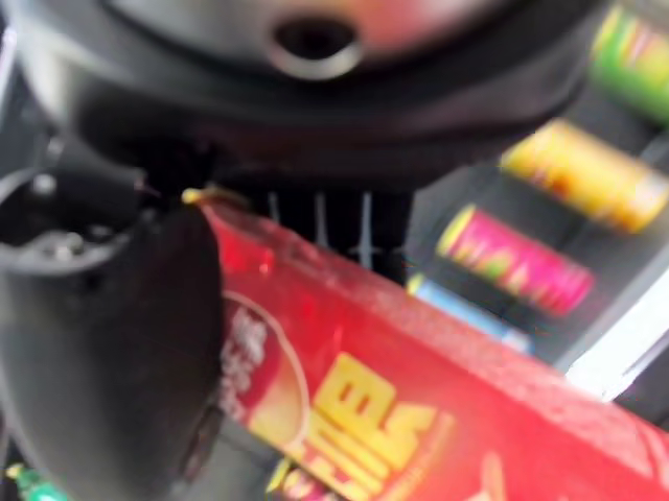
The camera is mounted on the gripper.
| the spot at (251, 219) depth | 8.9 centimetres |
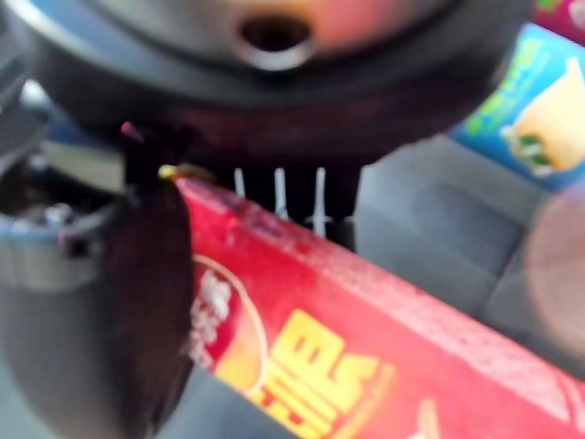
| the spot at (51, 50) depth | 4.3 centimetres |
